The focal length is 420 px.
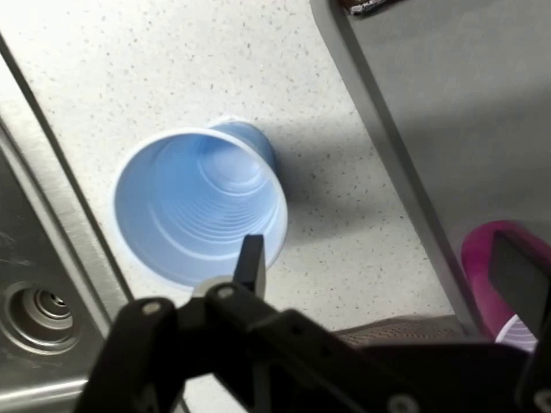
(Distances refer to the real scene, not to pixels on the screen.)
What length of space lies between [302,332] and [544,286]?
81 mm

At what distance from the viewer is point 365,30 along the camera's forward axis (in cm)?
27.7

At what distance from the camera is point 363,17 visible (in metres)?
0.27

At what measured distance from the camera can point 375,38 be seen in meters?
0.28

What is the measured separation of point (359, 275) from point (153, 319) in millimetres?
262

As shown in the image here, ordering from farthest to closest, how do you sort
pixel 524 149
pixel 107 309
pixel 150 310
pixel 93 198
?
1. pixel 107 309
2. pixel 93 198
3. pixel 524 149
4. pixel 150 310

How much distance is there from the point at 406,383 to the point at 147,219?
180mm

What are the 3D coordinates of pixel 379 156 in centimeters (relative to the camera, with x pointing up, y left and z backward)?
(3.7, -7.7, -30.7)

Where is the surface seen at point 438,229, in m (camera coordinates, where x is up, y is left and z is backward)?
(-0.018, -0.128, -0.323)

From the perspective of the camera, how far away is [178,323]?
11.2cm

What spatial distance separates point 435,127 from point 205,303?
240mm

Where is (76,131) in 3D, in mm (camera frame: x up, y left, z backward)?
(56, 147, -320)

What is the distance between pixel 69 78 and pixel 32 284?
0.618 ft

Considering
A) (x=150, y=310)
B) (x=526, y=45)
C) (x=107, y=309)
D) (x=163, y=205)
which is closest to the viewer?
(x=150, y=310)

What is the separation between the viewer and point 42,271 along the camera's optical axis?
1.233 feet

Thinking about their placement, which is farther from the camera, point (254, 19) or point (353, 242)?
point (353, 242)

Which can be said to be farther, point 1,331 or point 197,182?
point 1,331

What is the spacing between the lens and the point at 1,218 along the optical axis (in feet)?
1.18

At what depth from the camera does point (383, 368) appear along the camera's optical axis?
7.8 centimetres

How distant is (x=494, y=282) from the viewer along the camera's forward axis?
154 mm

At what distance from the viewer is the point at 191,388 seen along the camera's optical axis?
407 millimetres

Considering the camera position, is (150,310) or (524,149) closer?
(150,310)

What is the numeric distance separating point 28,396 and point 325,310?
1.016ft
